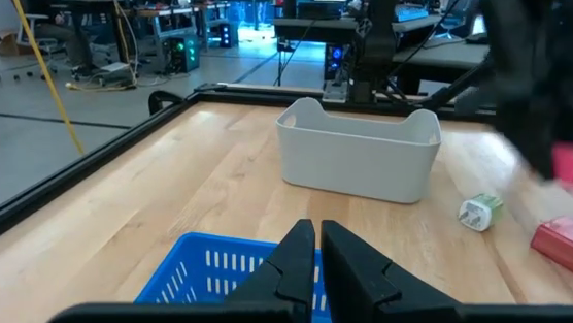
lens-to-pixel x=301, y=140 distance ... 0.406 metres
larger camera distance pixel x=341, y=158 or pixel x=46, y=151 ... pixel x=46, y=151
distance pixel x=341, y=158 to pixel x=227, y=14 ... 4.771 metres
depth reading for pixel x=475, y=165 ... 0.512 metres
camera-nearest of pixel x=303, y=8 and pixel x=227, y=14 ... pixel x=303, y=8
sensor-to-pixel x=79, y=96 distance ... 3.431 metres
